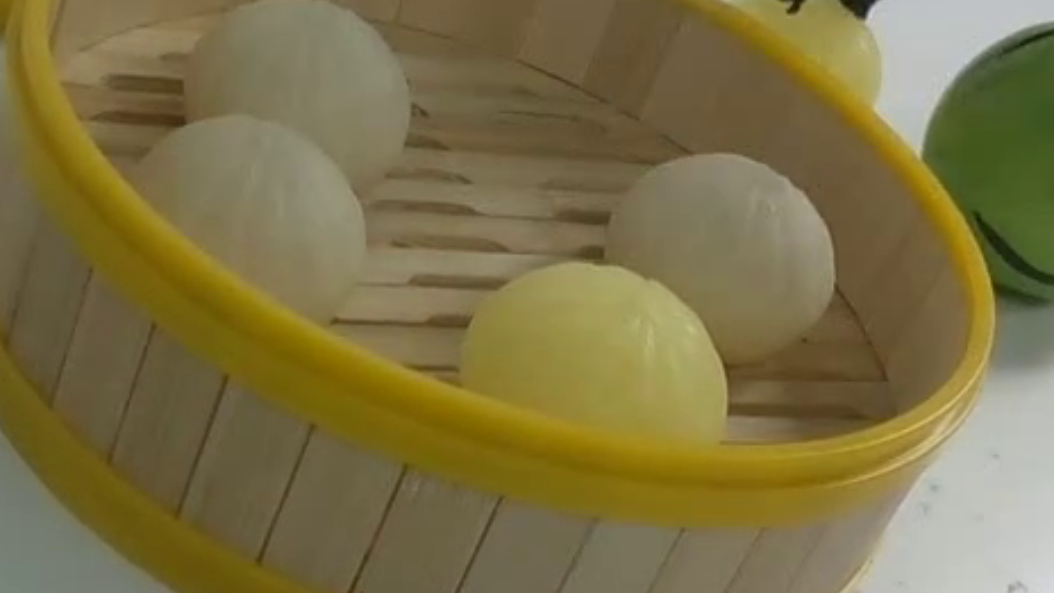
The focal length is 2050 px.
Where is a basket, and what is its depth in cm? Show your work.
Position in the image: (523, 562)
Edge pixels: (4, 102), (905, 497)
Span in the image = sqrt((905 - 4)^2 + (497 - 102)^2) = 984 px
Real span ≈ 19.2 cm
Distance = focal length * real span / span in the image = 2050 * 19.2 / 984 = 40.0 cm
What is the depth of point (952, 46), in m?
0.71
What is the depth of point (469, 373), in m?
0.41
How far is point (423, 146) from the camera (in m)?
0.50
